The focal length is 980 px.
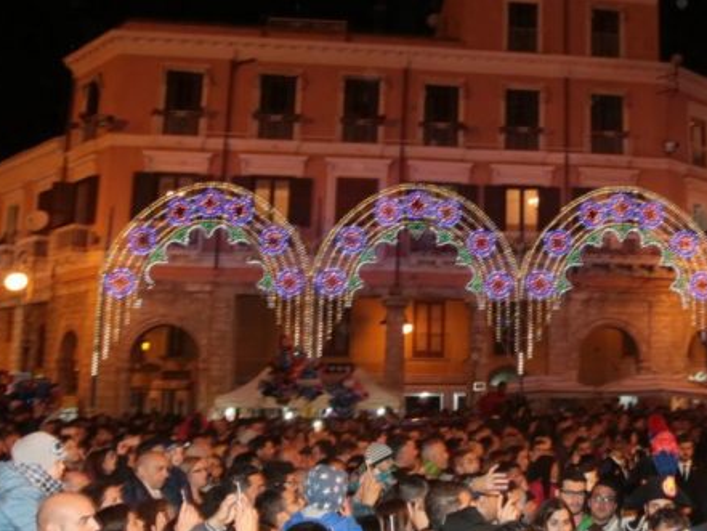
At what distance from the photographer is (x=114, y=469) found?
9247 millimetres

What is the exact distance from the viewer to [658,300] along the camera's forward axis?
30.1 metres

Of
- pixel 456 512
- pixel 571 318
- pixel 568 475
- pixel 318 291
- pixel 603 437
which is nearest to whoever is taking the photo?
pixel 456 512

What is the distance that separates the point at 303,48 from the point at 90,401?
41.2ft

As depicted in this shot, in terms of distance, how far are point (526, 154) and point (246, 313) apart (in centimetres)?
1054

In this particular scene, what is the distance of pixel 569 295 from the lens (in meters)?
29.9

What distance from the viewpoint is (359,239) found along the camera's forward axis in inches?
892

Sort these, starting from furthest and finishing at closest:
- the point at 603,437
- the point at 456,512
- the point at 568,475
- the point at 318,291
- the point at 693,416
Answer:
the point at 318,291
the point at 693,416
the point at 603,437
the point at 568,475
the point at 456,512

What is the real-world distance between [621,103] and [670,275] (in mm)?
5984

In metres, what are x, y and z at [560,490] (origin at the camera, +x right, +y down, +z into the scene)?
(1.65, 1.79, 7.64)

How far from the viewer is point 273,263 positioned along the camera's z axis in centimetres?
2328

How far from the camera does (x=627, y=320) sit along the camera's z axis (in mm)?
30064

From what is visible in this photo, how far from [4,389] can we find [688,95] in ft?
76.5

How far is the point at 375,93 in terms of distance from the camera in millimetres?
31507

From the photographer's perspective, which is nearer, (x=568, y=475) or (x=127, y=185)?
(x=568, y=475)

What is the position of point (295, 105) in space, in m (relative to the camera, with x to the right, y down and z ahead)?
(-1.79, -5.07, 31.37)

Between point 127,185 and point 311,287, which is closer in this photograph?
point 311,287

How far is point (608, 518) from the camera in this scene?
286 inches

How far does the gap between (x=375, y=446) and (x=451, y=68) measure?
80.3ft

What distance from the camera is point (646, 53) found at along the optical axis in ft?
105

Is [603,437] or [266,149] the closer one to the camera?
[603,437]

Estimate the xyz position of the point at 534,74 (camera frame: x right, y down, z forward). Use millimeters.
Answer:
(5887, -6215, 31445)

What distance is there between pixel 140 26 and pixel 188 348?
1049cm
